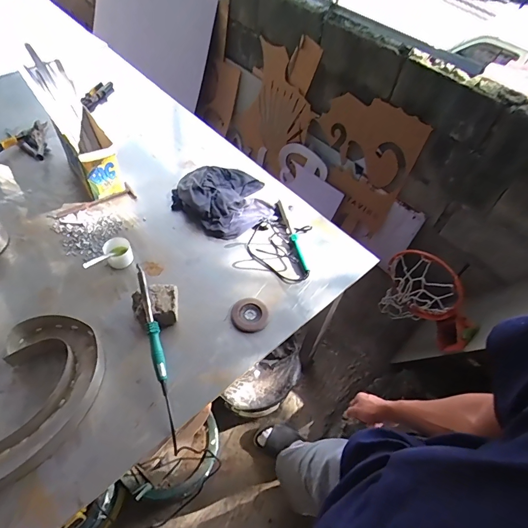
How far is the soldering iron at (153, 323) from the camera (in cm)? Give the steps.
Opposite edges: (143, 270), (163, 382)
Real span across the view ~ 25.3 cm
Span in the image = sqrt((163 - 143)**2 + (382 - 270)**2) = 114 px
Focal length ~ 360 px
Depth = focal length * real span / span in the image = 360 * 25.3 / 114 = 79.9 cm
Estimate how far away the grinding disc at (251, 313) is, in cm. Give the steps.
Opposite edges: (230, 315), (268, 315)
Real span across the view ~ 9.5 cm
Span in the image = 268 - 230 = 38 px
Depth = focal length * real span / span in the image = 360 * 9.5 / 38 = 90.0 cm
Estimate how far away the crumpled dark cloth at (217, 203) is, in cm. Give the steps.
Opposite edges: (171, 207), (274, 207)
Real span across the view ~ 31.5 cm
Span in the image = 274 - 171 = 103 px
Depth = focal length * real span / span in the image = 360 * 31.5 / 103 = 110.1 cm
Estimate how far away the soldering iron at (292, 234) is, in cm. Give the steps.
Opposite edges: (279, 200), (307, 276)
Real span across the view ~ 23.4 cm
Span in the image = sqrt((307 - 279)**2 + (276 - 200)**2) = 81 px
Depth = focal length * real span / span in the image = 360 * 23.4 / 81 = 104.0 cm
